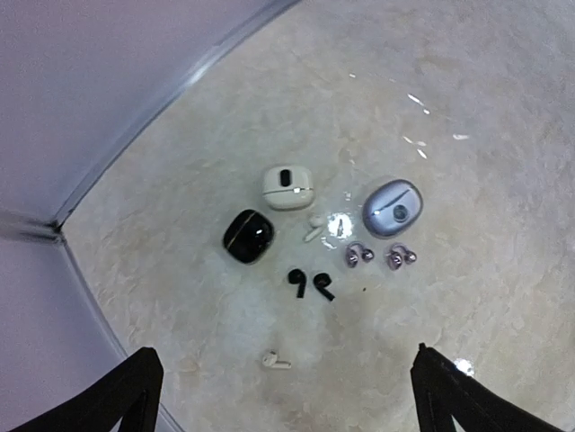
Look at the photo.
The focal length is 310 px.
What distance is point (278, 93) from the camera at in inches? It's 14.0 inches away.
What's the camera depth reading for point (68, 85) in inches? 11.1 inches from the camera.
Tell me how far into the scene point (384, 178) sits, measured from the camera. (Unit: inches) About 12.4 inches from the camera.
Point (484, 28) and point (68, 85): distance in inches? Best guess: 21.9 inches.
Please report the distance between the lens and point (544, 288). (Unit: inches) Looks like 10.2 inches.
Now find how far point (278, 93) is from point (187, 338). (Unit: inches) That's roughly 12.4 inches.
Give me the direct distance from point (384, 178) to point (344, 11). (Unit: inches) ~9.9 inches
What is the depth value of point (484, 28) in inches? Estimated at 12.6 inches.
